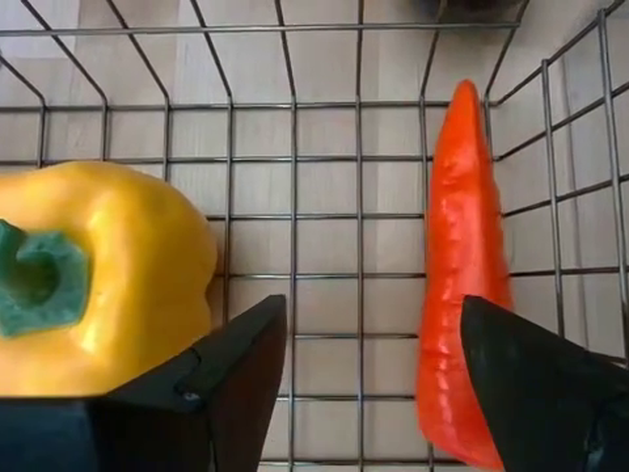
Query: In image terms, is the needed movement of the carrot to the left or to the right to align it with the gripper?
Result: left
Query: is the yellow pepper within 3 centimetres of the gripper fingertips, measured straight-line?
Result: No
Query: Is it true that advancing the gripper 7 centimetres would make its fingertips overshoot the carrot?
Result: Yes
